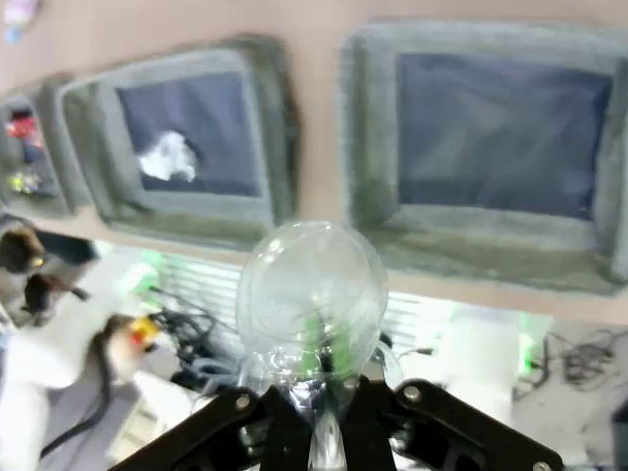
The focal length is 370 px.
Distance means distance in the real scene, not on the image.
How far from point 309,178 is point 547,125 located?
0.853ft

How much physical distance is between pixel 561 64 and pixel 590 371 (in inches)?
69.01

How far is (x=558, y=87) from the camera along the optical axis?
0.889ft

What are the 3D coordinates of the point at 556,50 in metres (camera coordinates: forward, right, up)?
(0.246, 0.205, 0.159)

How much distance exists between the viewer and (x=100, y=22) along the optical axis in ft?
1.284

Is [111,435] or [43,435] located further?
[111,435]

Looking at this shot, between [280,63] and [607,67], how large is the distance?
315mm

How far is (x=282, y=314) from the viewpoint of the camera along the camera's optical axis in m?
0.112

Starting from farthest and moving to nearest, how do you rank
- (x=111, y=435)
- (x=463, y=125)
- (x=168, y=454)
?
(x=111, y=435), (x=463, y=125), (x=168, y=454)

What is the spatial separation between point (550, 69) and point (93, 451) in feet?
12.748

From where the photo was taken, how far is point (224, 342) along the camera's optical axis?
935 millimetres

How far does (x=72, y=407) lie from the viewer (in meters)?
2.972

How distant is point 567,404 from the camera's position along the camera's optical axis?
1500mm

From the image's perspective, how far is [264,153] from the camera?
344mm

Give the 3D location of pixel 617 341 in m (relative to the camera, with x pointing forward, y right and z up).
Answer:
(1.258, 1.369, -0.466)

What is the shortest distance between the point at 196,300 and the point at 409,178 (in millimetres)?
662

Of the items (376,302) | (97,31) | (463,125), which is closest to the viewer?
(376,302)

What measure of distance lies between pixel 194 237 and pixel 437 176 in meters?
0.293

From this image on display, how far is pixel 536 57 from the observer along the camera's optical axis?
0.263 metres

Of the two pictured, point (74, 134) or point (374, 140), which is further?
point (74, 134)

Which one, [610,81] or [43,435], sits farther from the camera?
[43,435]

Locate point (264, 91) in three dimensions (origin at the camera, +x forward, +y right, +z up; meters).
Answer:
(0.327, -0.045, 0.132)

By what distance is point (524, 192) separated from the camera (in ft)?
1.109
